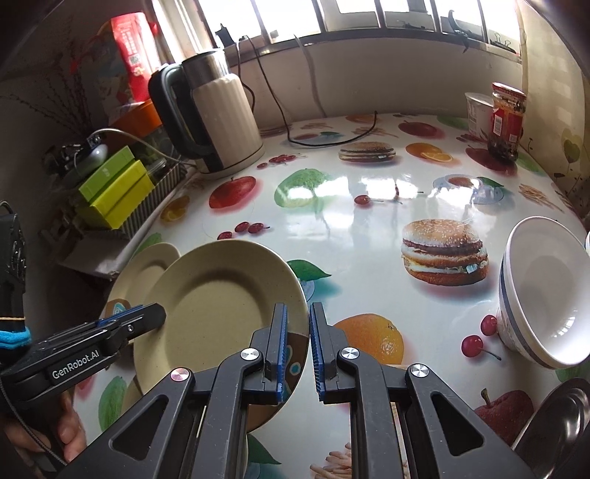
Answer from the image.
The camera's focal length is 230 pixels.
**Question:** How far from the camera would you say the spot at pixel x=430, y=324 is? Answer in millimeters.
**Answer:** 147 mm.

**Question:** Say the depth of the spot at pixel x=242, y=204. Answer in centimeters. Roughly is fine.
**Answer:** 31 cm.

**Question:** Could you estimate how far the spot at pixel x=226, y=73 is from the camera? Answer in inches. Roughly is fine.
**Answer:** 12 in.

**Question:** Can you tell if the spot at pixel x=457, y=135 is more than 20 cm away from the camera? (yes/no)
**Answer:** Yes.

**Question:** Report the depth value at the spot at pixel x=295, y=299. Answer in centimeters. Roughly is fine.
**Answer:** 13 cm.

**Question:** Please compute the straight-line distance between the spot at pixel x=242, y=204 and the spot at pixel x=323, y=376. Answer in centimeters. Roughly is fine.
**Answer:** 28 cm.

